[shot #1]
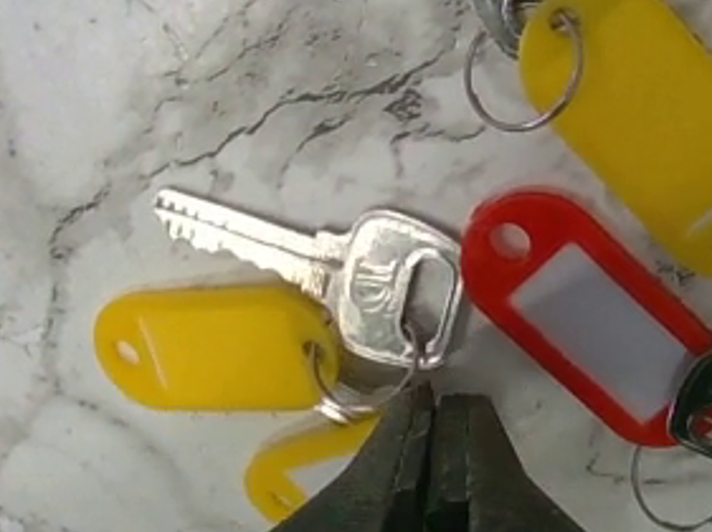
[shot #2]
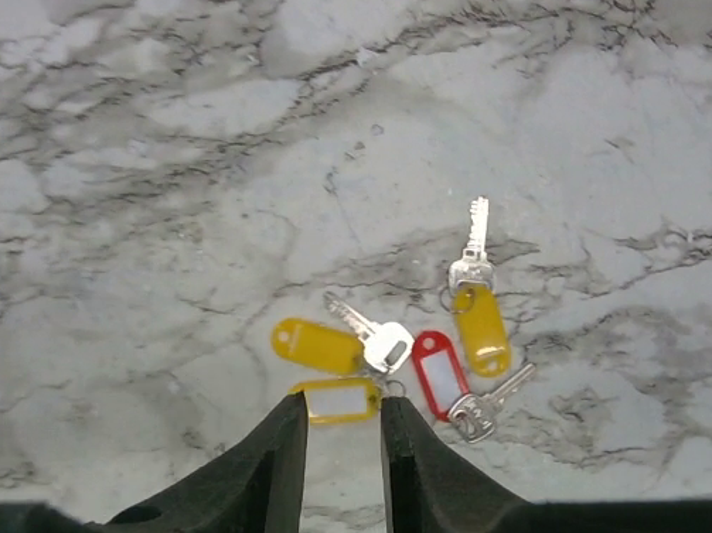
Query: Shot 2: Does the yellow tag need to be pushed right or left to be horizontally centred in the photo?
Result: left
